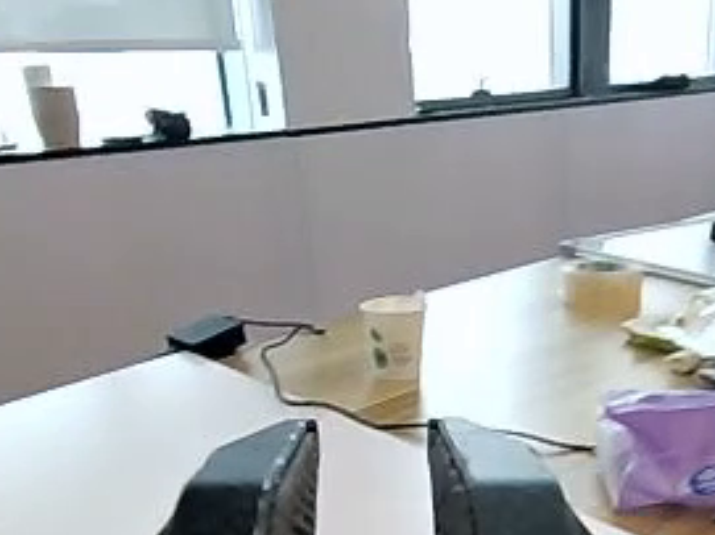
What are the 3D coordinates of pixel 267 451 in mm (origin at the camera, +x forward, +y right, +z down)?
(83, -9, 19)

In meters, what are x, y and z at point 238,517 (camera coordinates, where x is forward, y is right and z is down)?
(0.069, -0.011, 0.022)

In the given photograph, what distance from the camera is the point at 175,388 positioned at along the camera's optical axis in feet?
2.824

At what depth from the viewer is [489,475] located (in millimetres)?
76

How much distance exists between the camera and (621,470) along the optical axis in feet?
1.833

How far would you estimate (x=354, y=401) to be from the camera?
2.645 ft

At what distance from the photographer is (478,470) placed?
3.01 inches

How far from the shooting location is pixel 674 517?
0.548 metres

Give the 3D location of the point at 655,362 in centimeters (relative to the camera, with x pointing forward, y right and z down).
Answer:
(86.9, 32.6, 10.4)

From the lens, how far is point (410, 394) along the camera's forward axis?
32.66 inches

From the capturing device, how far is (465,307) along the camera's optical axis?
1.160 metres

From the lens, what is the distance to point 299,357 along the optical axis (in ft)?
3.167
